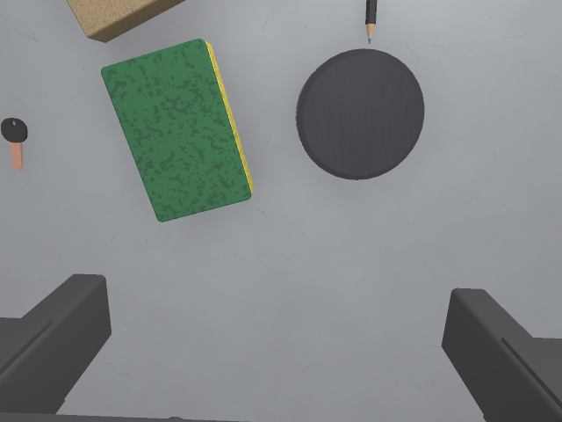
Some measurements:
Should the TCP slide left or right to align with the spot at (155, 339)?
left

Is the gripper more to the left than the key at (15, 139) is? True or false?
false

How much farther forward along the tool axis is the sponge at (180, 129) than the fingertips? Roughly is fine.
It's 16 cm.

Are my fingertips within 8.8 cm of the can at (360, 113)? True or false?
false

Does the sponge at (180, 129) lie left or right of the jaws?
I'm going with left.

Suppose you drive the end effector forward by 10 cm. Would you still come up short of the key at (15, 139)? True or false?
true

